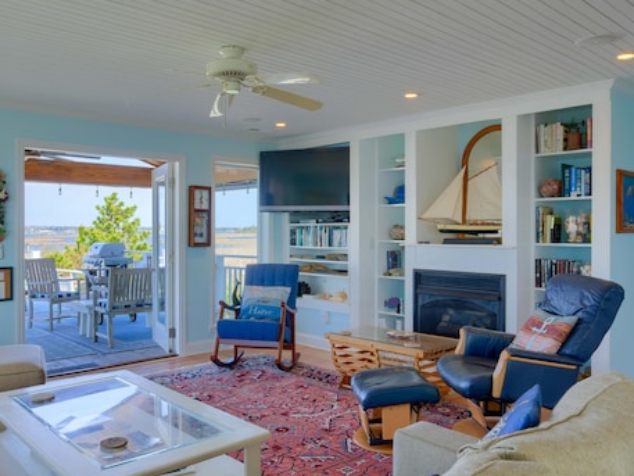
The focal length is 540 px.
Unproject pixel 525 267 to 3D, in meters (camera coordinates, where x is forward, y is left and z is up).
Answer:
(4.71, -1.77, -0.25)

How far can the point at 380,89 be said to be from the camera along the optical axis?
4238 millimetres

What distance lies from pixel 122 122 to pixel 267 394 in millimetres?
3003

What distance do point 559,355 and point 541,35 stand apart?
187 centimetres

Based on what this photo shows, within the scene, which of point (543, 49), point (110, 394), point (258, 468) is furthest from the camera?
point (543, 49)

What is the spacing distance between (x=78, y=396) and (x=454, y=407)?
104 inches

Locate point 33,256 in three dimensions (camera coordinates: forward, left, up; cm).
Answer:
(889, 479, -31)

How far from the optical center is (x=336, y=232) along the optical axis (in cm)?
618

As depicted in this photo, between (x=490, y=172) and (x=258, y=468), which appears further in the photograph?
(x=490, y=172)

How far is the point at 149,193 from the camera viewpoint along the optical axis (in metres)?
9.64

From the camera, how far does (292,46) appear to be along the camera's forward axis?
3.22 metres

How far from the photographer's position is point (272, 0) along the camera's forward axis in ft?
8.45

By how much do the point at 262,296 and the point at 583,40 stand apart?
3.54 m

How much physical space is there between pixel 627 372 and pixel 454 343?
146 centimetres

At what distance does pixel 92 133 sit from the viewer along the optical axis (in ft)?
16.7

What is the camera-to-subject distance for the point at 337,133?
5.99m

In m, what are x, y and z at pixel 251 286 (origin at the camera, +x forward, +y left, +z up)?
(5.58, 0.68, -0.50)

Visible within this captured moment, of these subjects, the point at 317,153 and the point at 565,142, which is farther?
the point at 317,153

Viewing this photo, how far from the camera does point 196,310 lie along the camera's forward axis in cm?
588

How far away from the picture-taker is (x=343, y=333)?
4.61 m

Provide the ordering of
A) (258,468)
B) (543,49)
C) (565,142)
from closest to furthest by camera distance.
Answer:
(258,468)
(543,49)
(565,142)

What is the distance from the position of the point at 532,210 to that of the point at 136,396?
11.8 ft
